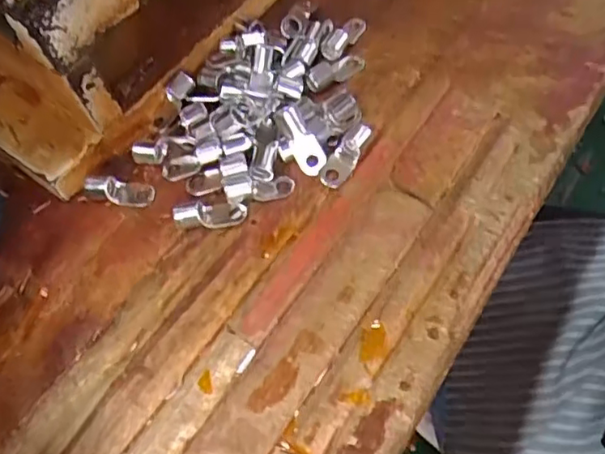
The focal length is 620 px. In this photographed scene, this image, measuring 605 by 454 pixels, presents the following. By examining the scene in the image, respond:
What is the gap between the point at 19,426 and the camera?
24.9 cm

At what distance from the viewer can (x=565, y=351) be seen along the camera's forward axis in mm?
422

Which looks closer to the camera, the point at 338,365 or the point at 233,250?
the point at 338,365

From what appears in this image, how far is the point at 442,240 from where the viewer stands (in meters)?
0.260

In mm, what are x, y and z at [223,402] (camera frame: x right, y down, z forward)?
(-30, 67, 240)

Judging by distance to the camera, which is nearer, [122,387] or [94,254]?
[122,387]

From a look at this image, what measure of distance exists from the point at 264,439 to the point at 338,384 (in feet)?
0.110

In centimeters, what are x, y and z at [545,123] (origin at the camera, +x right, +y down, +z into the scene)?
(10.8, -4.6, 27.6)

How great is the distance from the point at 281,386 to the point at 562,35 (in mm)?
216

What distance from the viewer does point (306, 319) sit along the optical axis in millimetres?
252

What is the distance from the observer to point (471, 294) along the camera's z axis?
0.246m

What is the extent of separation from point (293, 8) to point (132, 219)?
0.144 meters

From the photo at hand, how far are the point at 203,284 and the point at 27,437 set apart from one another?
3.53 inches

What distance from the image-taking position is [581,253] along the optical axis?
44.6 cm

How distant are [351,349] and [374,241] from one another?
48 millimetres

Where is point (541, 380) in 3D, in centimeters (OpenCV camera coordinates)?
(16.7, 10.7, 43.3)

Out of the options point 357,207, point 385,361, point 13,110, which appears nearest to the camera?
point 385,361

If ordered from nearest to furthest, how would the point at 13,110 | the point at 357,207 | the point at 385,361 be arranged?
the point at 385,361 < the point at 357,207 < the point at 13,110

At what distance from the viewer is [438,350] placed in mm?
235

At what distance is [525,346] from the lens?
0.459 metres

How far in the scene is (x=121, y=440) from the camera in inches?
9.44

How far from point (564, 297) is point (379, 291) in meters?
0.247

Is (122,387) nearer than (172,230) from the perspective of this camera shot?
Yes
